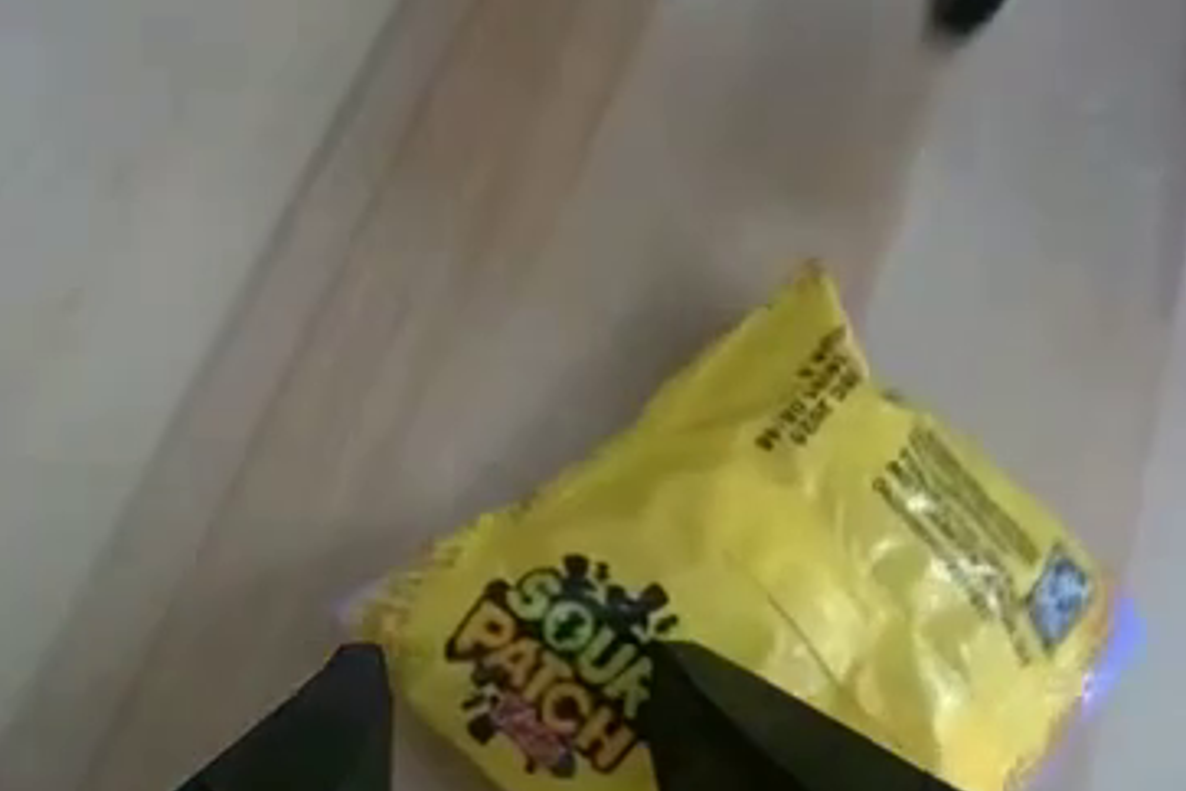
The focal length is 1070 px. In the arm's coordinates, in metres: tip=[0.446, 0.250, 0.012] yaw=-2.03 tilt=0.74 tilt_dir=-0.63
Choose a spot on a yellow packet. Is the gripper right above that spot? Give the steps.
Yellow packet: pixel (785, 527)
Where the gripper would land: (553, 698)
Error right in the picture ~ 0.024 m
Error up in the picture ~ 0.017 m
Picture right, in the arm's axes = (cos(yaw), sin(yaw)) = (cos(-2.03), sin(-2.03)) = (-0.443, -0.896)
Picture up, in the arm's axes = (-sin(yaw), cos(yaw)) = (0.896, -0.443)
Move = error right * picture right + error up * picture up = 0.024 * (-0.443, -0.896) + 0.017 * (0.896, -0.443) = (0.005, -0.029) m
Goal = tip + move = (0.446, 0.250) + (0.005, -0.029) = (0.451, 0.221) m
Distance to move = sqrt(0.005**2 + (-0.029)**2) = 0.029 m
Lined up (within 0.02 m)? 0.029 >= 0.02, so no
